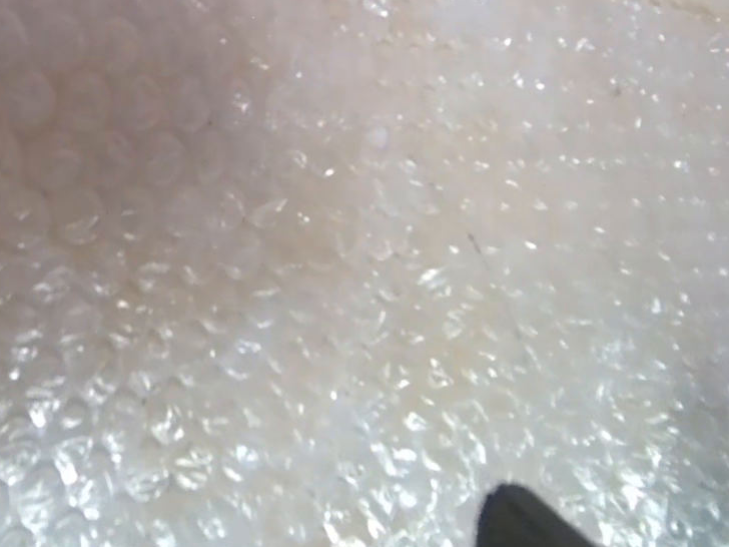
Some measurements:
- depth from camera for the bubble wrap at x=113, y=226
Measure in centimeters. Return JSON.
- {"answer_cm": 11.9}
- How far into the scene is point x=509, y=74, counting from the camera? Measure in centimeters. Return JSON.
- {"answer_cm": 19.4}
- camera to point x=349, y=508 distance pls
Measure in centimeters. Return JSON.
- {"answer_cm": 17.5}
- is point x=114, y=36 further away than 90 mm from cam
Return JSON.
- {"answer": true}
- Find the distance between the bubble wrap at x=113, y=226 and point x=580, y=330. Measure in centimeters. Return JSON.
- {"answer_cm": 15.4}
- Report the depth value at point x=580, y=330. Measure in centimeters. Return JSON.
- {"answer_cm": 23.2}
